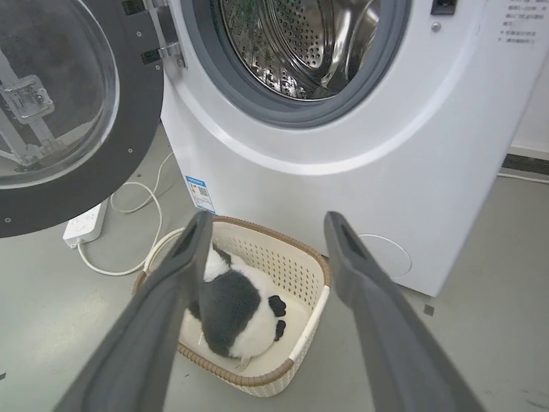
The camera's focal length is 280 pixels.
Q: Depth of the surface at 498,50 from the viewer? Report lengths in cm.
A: 26.6 cm.
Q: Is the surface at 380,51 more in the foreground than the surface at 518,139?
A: Yes.
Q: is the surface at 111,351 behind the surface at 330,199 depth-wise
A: No.
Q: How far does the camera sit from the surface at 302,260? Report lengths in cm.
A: 49.5 cm.
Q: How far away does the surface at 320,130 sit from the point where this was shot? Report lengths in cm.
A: 44.5 cm.
